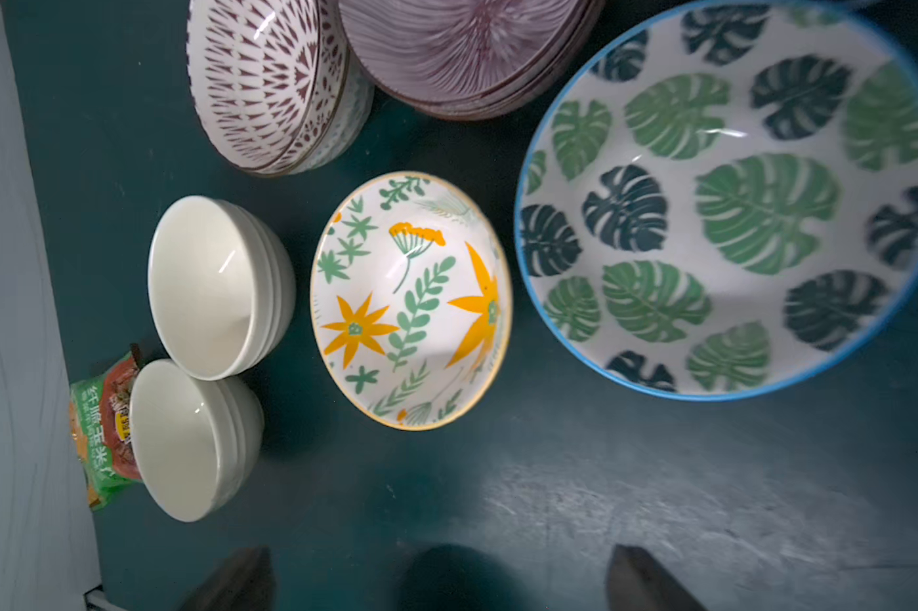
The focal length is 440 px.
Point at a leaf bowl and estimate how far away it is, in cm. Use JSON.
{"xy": [733, 186], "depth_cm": 18.6}
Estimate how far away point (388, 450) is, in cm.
30.2
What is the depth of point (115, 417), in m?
0.416
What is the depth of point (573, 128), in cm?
18.0
